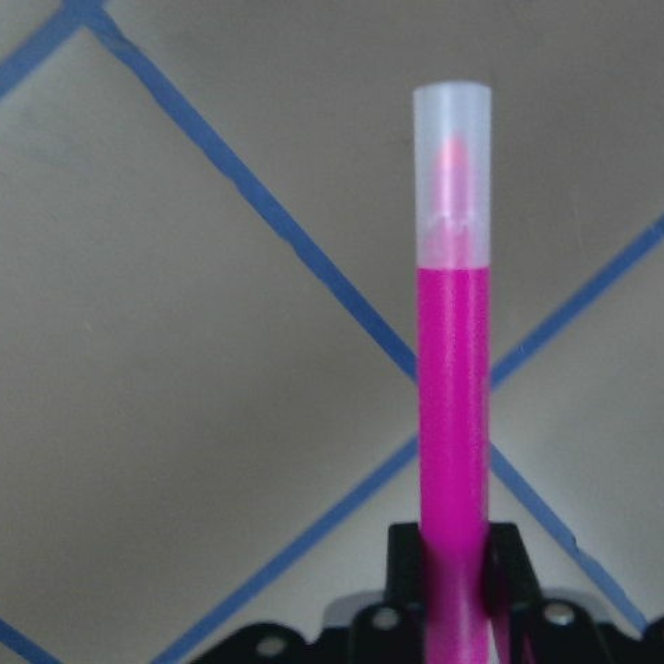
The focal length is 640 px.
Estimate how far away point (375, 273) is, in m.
0.302
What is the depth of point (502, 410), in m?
0.330
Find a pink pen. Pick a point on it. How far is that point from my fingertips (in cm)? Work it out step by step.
Where the fingertips would meet: pixel (452, 563), depth: about 16.0 cm
Pink pen: pixel (453, 111), depth: about 13.8 cm
Forward = object depth - fingertip depth = 13.8 - 16.0 = -2.2 cm
Right of the fingertips: about -0.2 cm
Down from the fingertips: about -10.5 cm
Straight-line distance = sqrt(forward^2 + right^2 + down^2) = sqrt((-2.2)^2 + (-0.2)^2 + (-10.5)^2) = 10.7 cm
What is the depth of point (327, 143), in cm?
28.4
